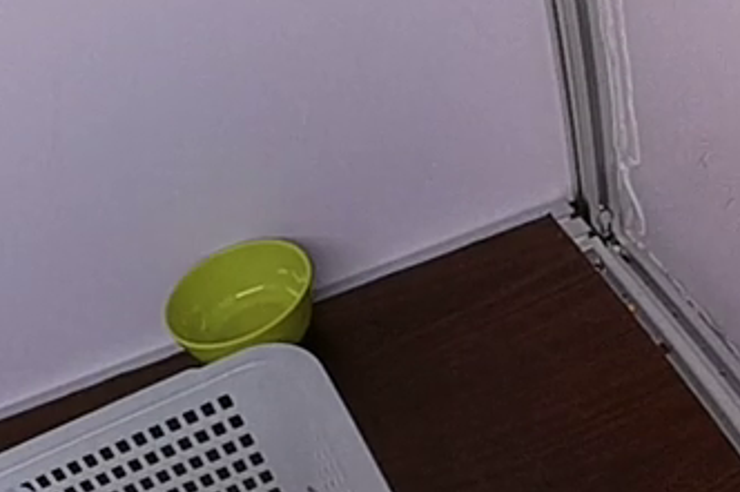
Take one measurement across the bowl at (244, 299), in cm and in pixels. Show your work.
Actual span ≈ 10.9 cm
Edges: (167, 316), (310, 283)
Span in the image = √((310 − 167)² + (316 − 283)²) = 147 px
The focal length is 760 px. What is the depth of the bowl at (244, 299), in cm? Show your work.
Depth = focal length × actual span / span in the image = 760 × 10.9 / 147 = 56.4 cm
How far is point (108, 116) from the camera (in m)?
0.499
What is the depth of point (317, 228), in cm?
58.3
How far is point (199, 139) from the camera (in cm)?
52.4
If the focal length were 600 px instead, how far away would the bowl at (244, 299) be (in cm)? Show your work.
Depth = focal length × actual span / span in the image = 600 × 10.9 / 147 = 44.5 cm
